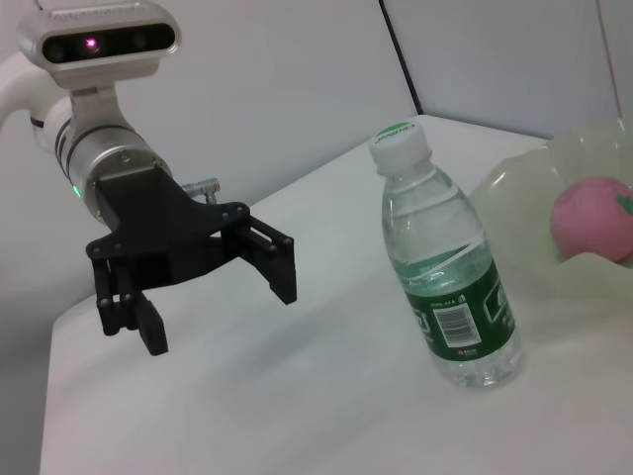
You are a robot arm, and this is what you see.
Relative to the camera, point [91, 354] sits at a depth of 67.5 centimetres.
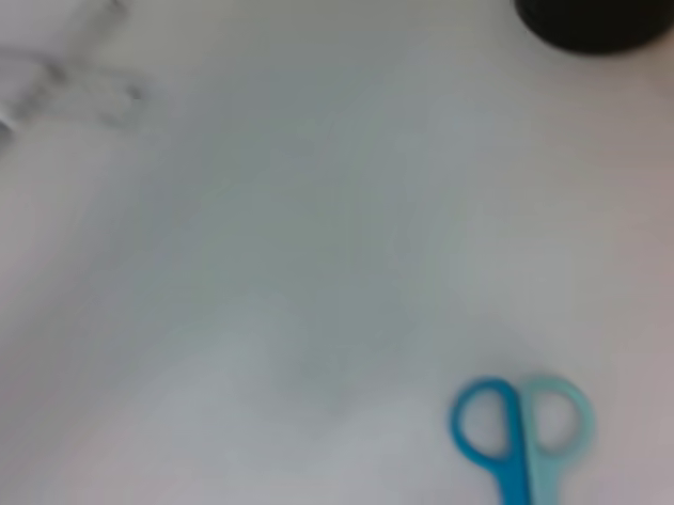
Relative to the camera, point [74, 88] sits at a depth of 32.3 centimetres.
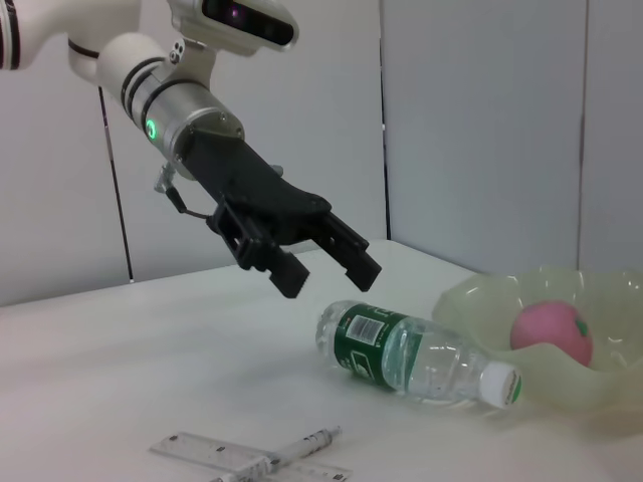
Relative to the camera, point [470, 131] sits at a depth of 76.7 centimetres.
